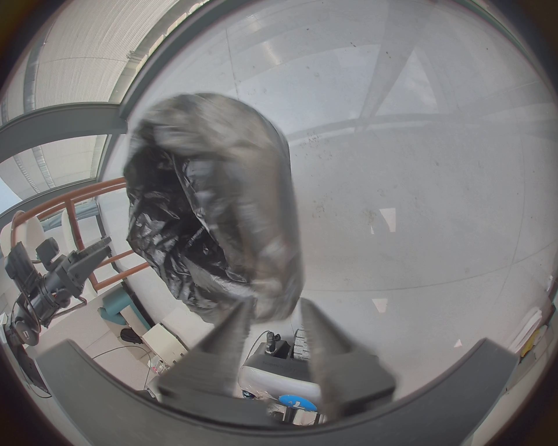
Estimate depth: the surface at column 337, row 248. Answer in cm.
34.0 cm
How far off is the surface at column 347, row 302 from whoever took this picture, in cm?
37.4 cm
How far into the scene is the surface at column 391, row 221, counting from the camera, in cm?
27.5 cm
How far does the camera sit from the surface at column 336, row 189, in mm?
300 mm
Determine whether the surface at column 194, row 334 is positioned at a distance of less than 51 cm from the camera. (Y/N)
N
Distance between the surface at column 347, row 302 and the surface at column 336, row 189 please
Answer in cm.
31.1 cm
